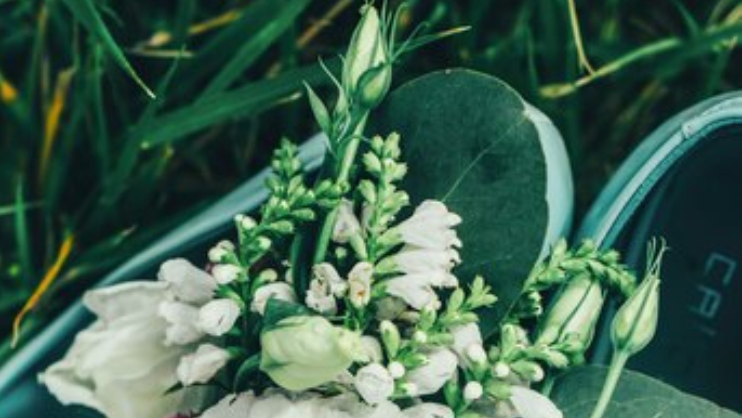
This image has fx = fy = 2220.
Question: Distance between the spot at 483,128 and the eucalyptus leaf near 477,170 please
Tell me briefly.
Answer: 0.9 cm or so.

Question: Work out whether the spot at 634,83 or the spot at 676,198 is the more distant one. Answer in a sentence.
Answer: I think the spot at 634,83.

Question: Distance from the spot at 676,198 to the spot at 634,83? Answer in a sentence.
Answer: The distance is about 10.5 cm.

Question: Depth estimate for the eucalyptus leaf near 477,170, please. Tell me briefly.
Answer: Maybe 48.7 cm.

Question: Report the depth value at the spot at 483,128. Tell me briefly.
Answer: Roughly 48.5 cm.

